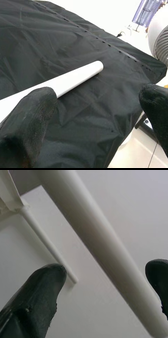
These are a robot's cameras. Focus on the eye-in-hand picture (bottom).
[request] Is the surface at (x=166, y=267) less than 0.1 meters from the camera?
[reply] yes
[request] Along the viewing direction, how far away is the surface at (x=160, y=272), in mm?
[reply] 85 millimeters
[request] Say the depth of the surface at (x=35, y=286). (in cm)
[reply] 6.6 centimeters
